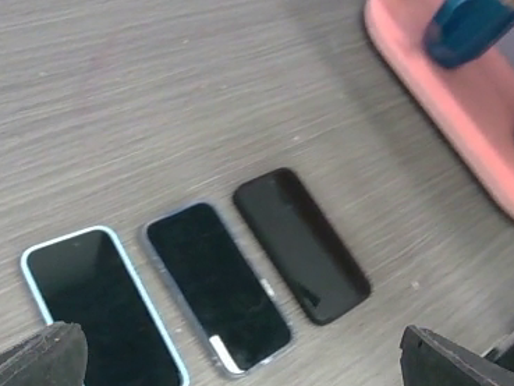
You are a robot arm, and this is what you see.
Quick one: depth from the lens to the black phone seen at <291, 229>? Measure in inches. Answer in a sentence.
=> It's about 20.1 in away.
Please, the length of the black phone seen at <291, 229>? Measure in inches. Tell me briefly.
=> Roughly 5.9 in at its longest.
